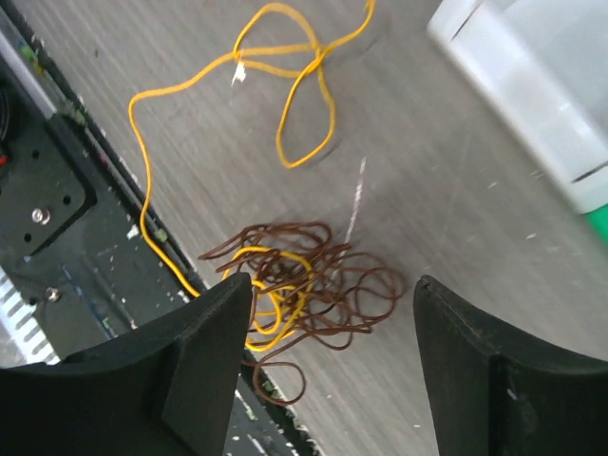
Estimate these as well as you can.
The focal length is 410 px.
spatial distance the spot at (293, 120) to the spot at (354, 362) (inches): 5.9
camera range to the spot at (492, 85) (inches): 7.4
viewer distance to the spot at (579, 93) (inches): 8.1
